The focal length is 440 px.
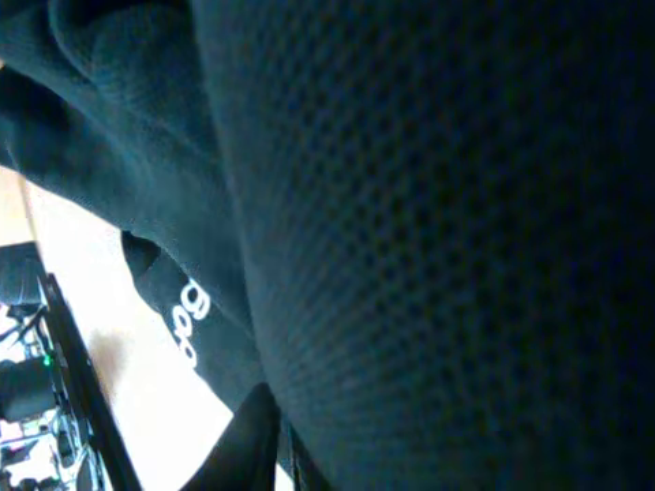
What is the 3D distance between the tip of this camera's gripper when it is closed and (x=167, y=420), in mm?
182

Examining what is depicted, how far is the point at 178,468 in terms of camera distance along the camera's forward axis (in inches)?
9.40

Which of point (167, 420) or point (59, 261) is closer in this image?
point (167, 420)

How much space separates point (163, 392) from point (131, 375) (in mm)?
74

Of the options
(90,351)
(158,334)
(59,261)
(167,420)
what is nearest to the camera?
(158,334)

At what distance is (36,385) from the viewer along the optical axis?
1.463 feet

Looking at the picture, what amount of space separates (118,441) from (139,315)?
0.210 meters

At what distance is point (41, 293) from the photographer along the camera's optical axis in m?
0.577

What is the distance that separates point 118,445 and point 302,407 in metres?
0.394

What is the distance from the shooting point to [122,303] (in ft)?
0.906

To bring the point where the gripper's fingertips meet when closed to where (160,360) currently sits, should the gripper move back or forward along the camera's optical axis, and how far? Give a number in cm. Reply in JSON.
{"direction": "forward", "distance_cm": 13.7}

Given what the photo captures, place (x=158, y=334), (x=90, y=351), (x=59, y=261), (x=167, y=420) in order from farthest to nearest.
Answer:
(x=59, y=261), (x=90, y=351), (x=167, y=420), (x=158, y=334)

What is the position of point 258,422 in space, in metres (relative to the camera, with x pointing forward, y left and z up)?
(0.073, 0.012, -0.029)

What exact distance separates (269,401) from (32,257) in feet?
3.637

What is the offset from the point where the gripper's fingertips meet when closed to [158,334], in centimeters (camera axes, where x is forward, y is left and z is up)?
(12.7, 7.8, -1.2)

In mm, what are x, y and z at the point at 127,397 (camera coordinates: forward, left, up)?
(322, 152, -116)

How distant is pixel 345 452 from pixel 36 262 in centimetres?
114.7

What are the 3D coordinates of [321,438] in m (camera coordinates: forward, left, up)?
(0.066, 0.001, -0.029)

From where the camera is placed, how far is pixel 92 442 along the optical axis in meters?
0.386

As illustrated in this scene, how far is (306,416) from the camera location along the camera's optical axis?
0.067 metres

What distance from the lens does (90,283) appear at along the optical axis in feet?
1.177

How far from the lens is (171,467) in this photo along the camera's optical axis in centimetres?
25.0

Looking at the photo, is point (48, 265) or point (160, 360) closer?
point (160, 360)

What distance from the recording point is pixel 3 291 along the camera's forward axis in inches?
38.99

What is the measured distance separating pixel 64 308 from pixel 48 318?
0.077 ft
